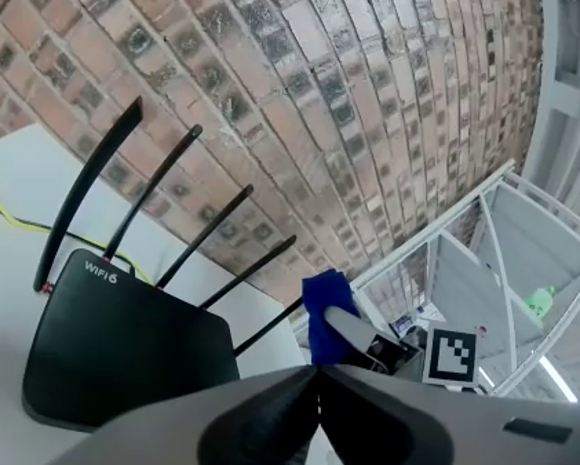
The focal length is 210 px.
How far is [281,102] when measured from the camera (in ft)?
1.290

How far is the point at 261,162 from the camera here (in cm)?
45.2

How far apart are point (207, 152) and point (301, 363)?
608 millimetres

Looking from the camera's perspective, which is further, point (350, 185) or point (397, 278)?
point (397, 278)

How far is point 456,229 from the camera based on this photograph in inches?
37.63

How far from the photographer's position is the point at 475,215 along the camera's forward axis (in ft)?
3.156

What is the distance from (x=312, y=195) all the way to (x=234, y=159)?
0.212 metres

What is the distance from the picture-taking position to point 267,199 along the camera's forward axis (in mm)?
508

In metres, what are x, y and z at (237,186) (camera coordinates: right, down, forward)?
(-0.117, -0.102, 0.466)

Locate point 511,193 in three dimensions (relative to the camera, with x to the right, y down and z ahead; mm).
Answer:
(1042, -226, 672)

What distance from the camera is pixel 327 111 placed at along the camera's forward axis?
1.402 ft

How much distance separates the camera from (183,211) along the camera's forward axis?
1.486 feet

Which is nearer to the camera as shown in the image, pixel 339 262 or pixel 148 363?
pixel 148 363

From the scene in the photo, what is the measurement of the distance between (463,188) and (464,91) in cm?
45.2

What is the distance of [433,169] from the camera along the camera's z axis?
0.626 meters

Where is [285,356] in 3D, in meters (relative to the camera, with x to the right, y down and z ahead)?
(-0.019, 0.343, 0.518)

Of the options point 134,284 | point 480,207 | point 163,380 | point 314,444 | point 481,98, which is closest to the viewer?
point 163,380

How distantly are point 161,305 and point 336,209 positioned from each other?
0.489 metres

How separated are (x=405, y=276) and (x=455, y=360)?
40.27 inches

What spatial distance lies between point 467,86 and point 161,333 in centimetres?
96.6

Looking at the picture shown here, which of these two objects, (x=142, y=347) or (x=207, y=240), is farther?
(x=207, y=240)

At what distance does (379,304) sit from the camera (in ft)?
3.745

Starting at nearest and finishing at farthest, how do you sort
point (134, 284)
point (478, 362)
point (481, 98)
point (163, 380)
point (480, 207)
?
point (478, 362) → point (163, 380) → point (134, 284) → point (481, 98) → point (480, 207)
